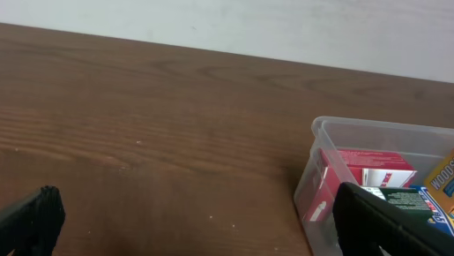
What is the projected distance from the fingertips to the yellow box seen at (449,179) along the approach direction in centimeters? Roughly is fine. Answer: 15
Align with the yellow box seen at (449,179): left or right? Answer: right
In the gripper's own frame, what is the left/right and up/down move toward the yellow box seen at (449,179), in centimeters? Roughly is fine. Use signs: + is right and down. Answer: 26, 13
